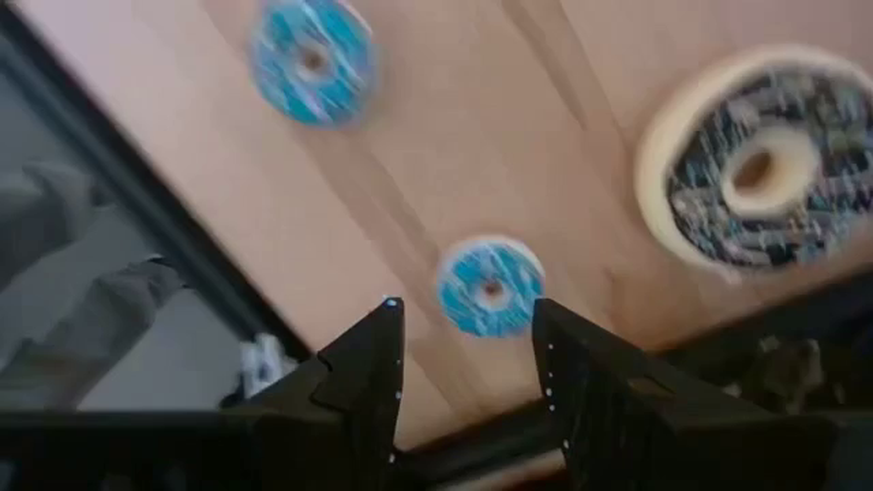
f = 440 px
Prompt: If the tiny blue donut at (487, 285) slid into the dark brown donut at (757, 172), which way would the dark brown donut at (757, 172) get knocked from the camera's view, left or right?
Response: right

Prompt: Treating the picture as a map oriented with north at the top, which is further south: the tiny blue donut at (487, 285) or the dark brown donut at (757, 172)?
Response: the tiny blue donut

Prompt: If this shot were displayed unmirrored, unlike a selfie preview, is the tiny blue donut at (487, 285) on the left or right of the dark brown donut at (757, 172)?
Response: left

